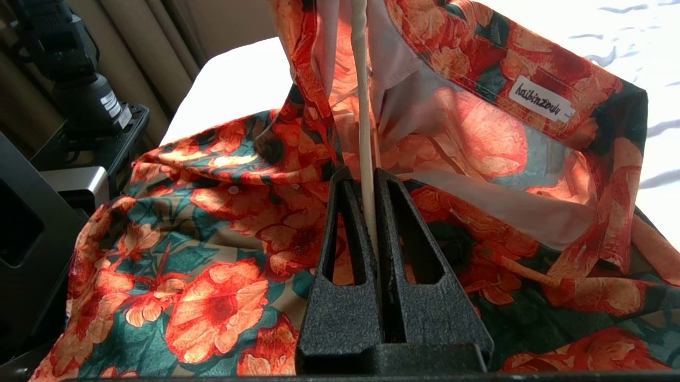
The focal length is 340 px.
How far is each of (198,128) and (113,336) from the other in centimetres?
36.7

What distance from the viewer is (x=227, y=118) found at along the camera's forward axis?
56.8 cm

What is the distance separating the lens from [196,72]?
139.4 cm

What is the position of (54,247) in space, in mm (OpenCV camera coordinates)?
(-353, 67, 419)

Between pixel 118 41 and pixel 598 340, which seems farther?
pixel 118 41

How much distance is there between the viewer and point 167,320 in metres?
0.315

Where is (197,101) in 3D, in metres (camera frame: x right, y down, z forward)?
(-0.278, -0.178, 0.663)

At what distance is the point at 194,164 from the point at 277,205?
0.514 ft

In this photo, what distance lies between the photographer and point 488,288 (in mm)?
266

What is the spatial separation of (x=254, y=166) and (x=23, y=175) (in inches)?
10.22

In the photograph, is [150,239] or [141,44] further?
[141,44]

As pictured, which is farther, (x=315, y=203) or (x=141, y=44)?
(x=141, y=44)

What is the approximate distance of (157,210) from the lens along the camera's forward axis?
401 millimetres

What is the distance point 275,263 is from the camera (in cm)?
32.9

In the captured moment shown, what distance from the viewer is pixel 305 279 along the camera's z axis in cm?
30.1

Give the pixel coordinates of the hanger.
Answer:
(362, 106)

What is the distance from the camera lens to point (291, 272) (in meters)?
0.315

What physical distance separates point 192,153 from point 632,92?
19.34 inches
